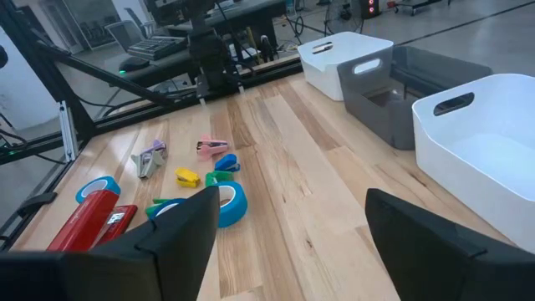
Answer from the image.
What is the Euclidean distance from the gripper fingertips to the blue tape roll near (104, 182) in inches?
17.3 inches
What is the Euclidean distance from the gripper fingertips to the white bin near (476, 139) in inches?
14.5 inches
What is the Euclidean distance from the gripper fingertips to the pink staple remover near (211, 147) in inches?
15.8 inches
